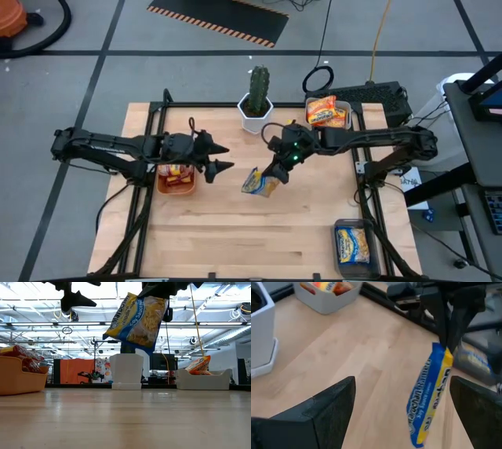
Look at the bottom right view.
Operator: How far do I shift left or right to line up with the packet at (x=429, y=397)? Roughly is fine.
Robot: Right: 4 cm
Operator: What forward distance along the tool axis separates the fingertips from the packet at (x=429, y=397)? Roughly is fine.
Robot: 8 cm
